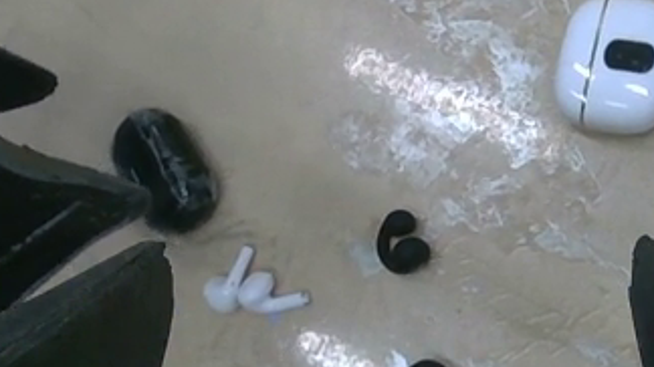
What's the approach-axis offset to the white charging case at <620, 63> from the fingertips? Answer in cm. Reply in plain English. The white charging case at <620, 63> lies ahead of the gripper tips, along the gripper axis, by 13.6 centimeters.
